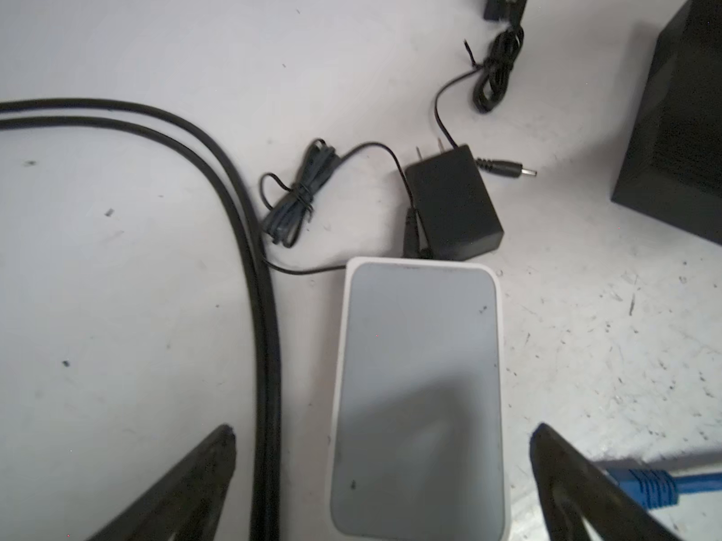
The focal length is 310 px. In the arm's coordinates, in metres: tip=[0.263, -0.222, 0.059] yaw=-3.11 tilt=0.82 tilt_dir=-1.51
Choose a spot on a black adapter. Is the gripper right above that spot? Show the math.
Black adapter: at (461, 226)
Spot straight below the gripper: (379, 427)
Offset right in the image ≈ 0.040 m
Offset up in the image ≈ 0.080 m
Image right, in the arm's axes = (cos(yaw), sin(yaw)) = (cos(-3.11), sin(-3.11)) = (-1.000, -0.032)
Image up, in the arm's axes = (-sin(yaw), cos(yaw)) = (0.032, -1.000)
Move = offset right * image right + offset up * image up = 0.040 * (-1.000, -0.032) + 0.080 * (0.032, -1.000) = (-0.037, -0.081) m
Target = tip + move = (0.263, -0.222) + (-0.037, -0.081) = (0.226, -0.303) m
Length of the move = sqrt((-0.037)^2 + (-0.081)^2) = 0.089 m
Lined up (within 0.02 m)? 0.089 >= 0.02, so no
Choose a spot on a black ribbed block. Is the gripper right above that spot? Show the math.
Black ribbed block: at (711, 166)
Spot straight below the gripper: (379, 427)
Offset right in the image ≈ 0.164 m
Offset up in the image ≈ 0.107 m
Image right, in the arm's axes = (cos(yaw), sin(yaw)) = (cos(-3.11), sin(-3.11)) = (-1.000, -0.032)
Image up, in the arm's axes = (-sin(yaw), cos(yaw)) = (0.032, -1.000)
Move = offset right * image right + offset up * image up = 0.164 * (-1.000, -0.032) + 0.107 * (0.032, -1.000) = (-0.161, -0.112) m
Target = tip + move = (0.263, -0.222) + (-0.161, -0.112) = (0.102, -0.334) m
Length of the move = sqrt((-0.161)^2 + (-0.112)^2) = 0.196 m
Lined up (within 0.02 m)? 0.196 >= 0.02, so no
